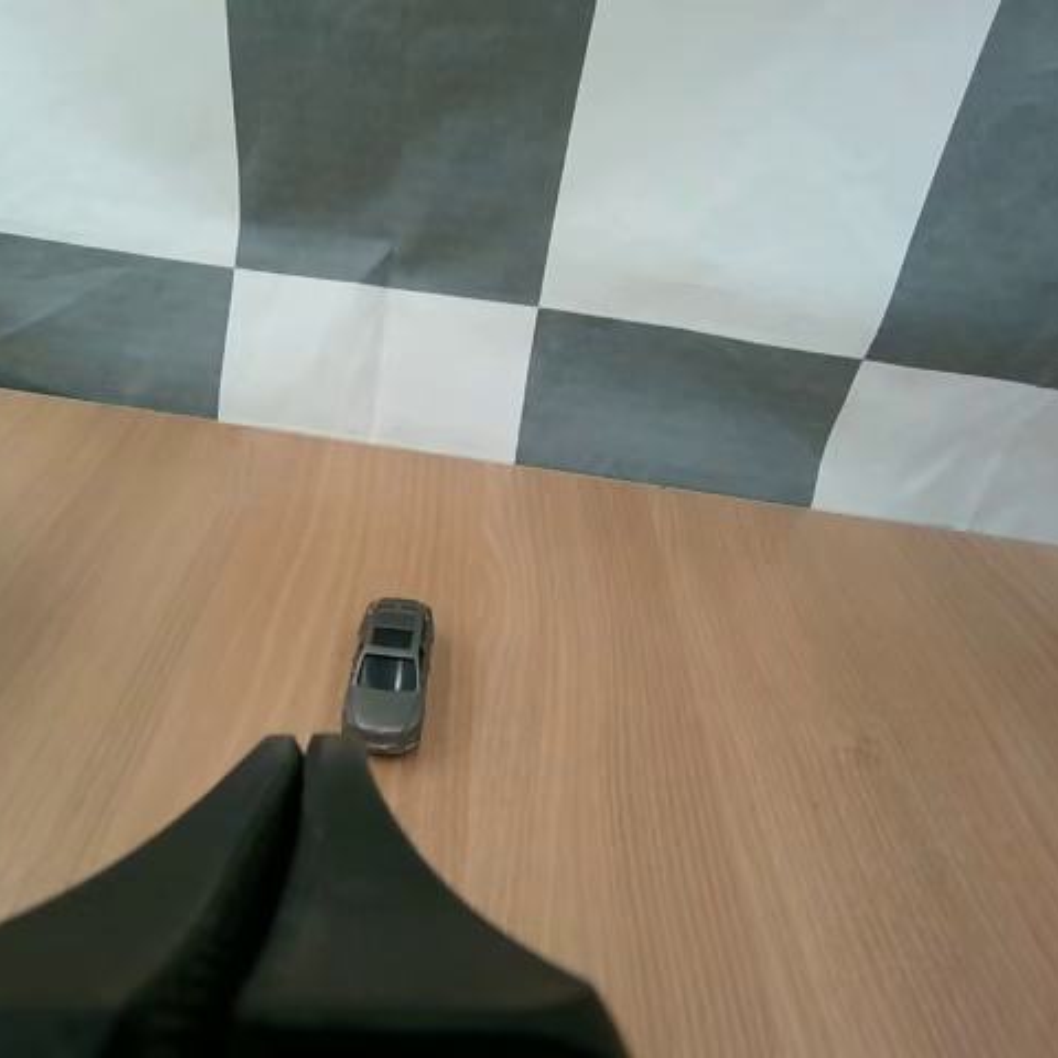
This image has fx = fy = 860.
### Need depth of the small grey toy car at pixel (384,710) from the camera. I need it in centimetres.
27.6 centimetres

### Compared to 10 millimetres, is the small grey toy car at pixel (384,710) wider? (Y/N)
Y

